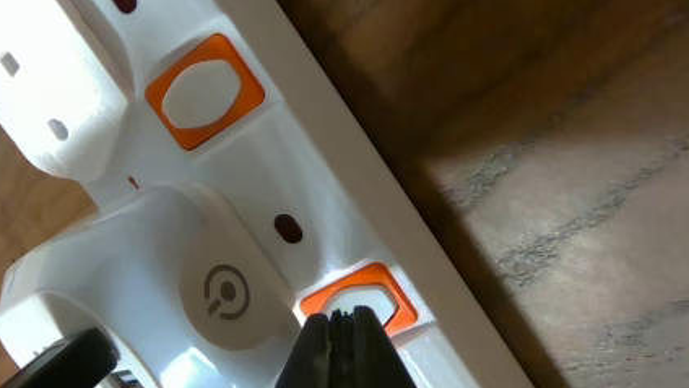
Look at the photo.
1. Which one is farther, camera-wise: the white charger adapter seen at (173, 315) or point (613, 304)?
Point (613, 304)
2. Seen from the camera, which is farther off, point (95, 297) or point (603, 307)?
Point (603, 307)
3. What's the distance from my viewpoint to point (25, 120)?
Approximately 121 mm
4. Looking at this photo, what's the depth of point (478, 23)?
Approximately 94 mm
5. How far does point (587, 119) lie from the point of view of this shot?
Approximately 94 mm
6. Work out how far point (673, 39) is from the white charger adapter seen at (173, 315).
Approximately 90 mm
